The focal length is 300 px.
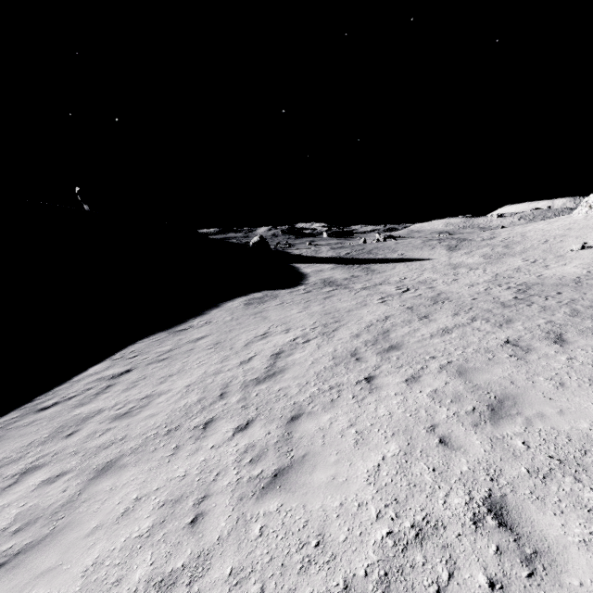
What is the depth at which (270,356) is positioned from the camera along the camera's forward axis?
10859mm

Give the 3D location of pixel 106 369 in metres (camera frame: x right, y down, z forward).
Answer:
(-8.05, 3.07, 12.53)

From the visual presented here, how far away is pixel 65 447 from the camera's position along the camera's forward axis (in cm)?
754

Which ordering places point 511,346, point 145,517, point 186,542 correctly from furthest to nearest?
point 511,346 → point 145,517 → point 186,542

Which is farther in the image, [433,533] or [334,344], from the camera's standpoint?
[334,344]

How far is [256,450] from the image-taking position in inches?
231

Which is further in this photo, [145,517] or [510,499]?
[145,517]

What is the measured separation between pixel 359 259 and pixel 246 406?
35660 millimetres

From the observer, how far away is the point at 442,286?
18672 mm

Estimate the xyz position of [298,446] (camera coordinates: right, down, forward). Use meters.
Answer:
(0.04, 2.89, 5.73)

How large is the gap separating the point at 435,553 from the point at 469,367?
4.90 m

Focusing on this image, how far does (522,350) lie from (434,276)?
17.2m

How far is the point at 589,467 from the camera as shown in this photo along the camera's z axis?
157 inches

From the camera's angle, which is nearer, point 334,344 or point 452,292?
point 334,344

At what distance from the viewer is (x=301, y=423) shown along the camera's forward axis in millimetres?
6414

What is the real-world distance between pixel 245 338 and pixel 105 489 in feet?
26.9

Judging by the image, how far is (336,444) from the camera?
5535 mm

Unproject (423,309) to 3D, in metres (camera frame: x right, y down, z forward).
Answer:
(5.79, 0.57, 13.48)

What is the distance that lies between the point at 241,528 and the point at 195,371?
23.8ft

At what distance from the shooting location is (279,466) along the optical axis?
5.31 metres

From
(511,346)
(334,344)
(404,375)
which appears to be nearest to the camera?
(404,375)

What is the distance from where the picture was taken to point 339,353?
9750 mm

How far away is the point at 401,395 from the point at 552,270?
18.0 meters
